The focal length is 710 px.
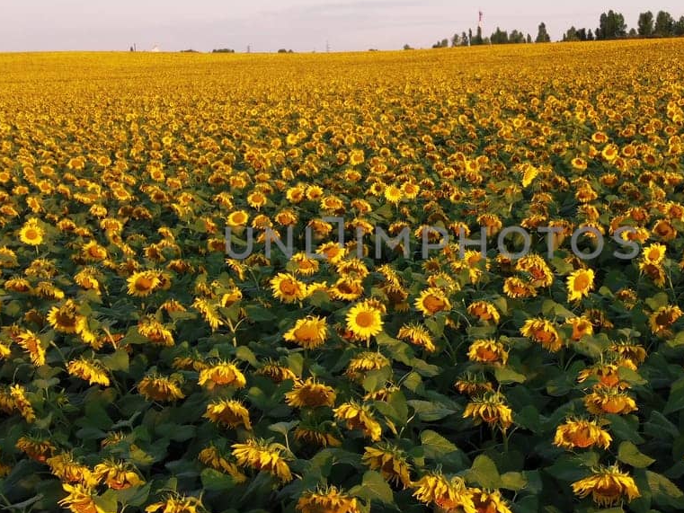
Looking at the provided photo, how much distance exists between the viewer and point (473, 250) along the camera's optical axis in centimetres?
652

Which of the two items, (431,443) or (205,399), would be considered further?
(205,399)

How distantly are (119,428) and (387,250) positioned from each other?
12.1 feet

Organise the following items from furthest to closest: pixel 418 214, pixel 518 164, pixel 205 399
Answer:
pixel 518 164 → pixel 418 214 → pixel 205 399

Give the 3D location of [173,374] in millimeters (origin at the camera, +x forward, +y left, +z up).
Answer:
(4172, 923, -657)

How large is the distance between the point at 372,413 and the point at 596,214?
160 inches

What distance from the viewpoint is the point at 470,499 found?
8.56 feet

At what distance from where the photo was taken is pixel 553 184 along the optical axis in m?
8.22

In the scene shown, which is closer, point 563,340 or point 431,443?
point 431,443

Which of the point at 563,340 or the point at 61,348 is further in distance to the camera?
the point at 61,348

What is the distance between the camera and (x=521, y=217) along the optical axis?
7596 mm

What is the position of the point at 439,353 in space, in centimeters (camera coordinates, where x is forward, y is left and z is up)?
(477, -66, -65)

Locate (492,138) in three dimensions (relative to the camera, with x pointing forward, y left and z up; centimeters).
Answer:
(1210, -261, 204)

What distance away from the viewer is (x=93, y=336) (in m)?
4.77

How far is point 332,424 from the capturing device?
3.52m

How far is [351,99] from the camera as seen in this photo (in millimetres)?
21599

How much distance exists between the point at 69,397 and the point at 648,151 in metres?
7.23

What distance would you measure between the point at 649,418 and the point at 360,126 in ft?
39.1

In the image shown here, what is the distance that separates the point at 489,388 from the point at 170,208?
738 centimetres

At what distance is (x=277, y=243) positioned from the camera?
767 cm

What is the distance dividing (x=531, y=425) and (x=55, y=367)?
10.6 ft

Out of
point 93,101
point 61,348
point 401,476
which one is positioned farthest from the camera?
point 93,101

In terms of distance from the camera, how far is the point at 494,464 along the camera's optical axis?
9.73ft
